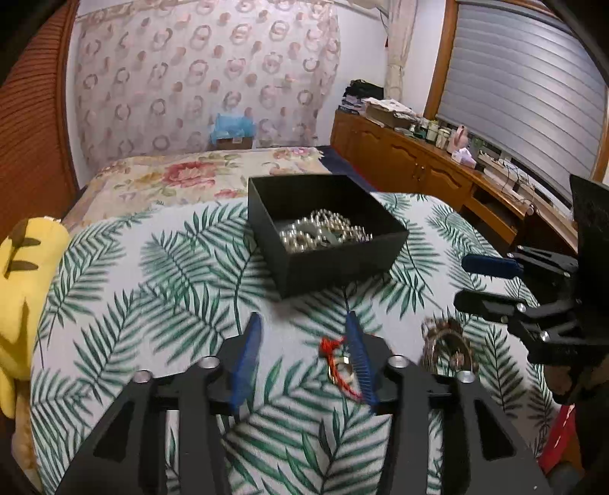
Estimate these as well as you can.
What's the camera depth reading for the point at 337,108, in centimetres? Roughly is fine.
195 centimeters
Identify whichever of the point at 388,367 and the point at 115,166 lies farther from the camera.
the point at 115,166
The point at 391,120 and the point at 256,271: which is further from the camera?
the point at 391,120
